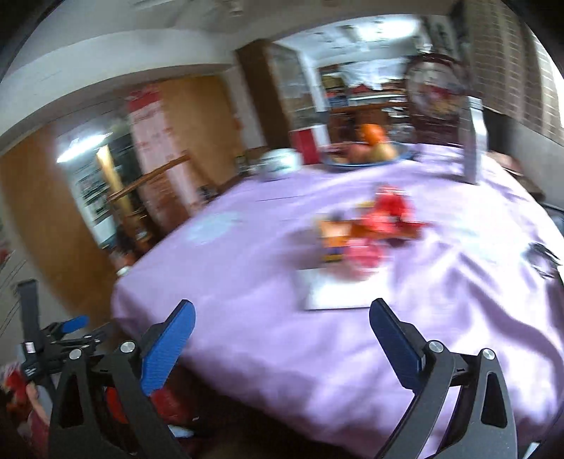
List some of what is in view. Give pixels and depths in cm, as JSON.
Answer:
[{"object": "purple tablecloth", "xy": [282, 318], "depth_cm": 23.9}, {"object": "red box", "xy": [307, 145], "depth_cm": 74.5}, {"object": "white pot", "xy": [279, 162], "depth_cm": 69.3}, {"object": "blue fruit bowl", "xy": [367, 155], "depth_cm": 59.5}, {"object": "white sheet", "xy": [335, 293], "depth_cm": 24.4}]

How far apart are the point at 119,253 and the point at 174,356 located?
4.429 m

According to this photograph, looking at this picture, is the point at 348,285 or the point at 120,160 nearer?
the point at 348,285

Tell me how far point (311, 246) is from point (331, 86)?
5.641 metres

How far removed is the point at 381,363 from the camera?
0.155m

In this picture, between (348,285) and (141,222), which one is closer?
(348,285)

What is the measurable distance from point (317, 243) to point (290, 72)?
313.6 cm

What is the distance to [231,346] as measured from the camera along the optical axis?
0.217 metres

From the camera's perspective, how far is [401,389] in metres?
0.128

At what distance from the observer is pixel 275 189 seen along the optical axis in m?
0.632

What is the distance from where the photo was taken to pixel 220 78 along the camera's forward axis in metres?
2.171

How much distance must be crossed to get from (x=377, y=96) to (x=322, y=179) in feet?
16.559

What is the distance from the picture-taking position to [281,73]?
2.189m

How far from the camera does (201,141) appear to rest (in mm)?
2089

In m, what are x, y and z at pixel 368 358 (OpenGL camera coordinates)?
(0.076, -0.105, -0.164)

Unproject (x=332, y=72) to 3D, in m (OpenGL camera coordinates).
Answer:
(1.194, 4.117, -4.072)

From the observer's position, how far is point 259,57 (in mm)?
1897

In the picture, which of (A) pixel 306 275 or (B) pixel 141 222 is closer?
(A) pixel 306 275
